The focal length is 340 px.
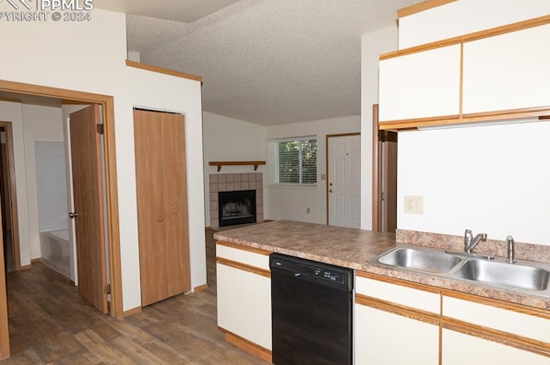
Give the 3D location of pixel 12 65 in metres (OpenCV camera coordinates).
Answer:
(-1.92, -0.85, 2.51)

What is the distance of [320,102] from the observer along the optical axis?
6.15 metres

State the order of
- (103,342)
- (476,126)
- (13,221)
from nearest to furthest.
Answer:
1. (476,126)
2. (103,342)
3. (13,221)

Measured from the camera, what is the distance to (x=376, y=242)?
2370mm

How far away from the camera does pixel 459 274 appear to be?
1.84 meters

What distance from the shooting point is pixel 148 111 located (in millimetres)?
3487

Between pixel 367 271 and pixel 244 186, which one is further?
pixel 244 186

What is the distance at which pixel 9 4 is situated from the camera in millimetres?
2485

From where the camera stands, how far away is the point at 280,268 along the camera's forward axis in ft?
7.37

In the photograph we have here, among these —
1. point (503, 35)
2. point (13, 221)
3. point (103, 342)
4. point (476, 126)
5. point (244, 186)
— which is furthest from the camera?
point (244, 186)

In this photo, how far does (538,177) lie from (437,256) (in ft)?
2.26

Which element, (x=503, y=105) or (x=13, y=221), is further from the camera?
(x=13, y=221)

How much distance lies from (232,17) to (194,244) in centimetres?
243

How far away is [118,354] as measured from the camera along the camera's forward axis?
8.52 feet

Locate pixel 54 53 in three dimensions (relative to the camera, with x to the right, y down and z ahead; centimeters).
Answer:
(-176, -103, 273)

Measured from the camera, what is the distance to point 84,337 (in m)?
2.85

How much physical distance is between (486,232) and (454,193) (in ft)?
0.95

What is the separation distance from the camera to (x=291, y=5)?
304 centimetres

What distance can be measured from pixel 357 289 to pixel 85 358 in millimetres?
2115

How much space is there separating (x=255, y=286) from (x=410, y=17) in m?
2.08

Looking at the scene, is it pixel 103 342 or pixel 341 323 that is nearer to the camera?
pixel 341 323

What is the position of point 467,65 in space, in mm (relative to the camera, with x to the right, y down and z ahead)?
(1004, -609, 1799)

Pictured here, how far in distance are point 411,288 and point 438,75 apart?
1159mm
